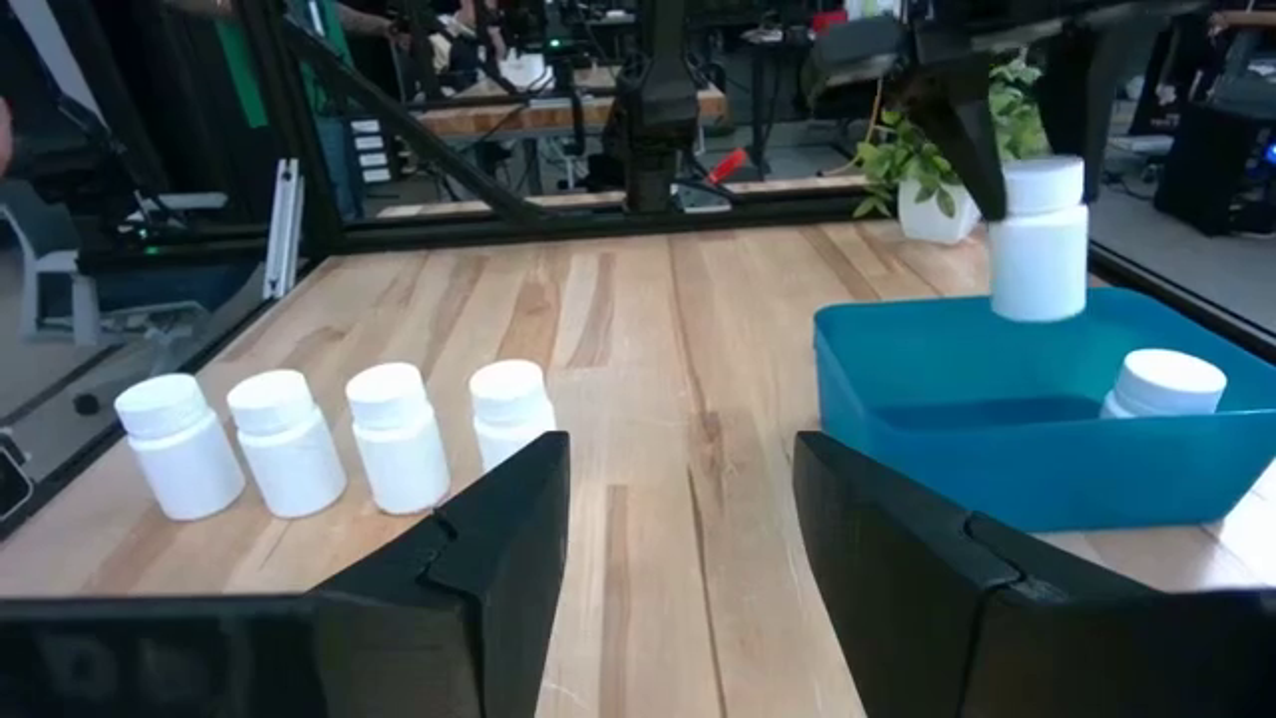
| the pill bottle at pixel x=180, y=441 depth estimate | 32.8 cm |
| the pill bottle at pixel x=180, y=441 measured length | 7.8 cm |
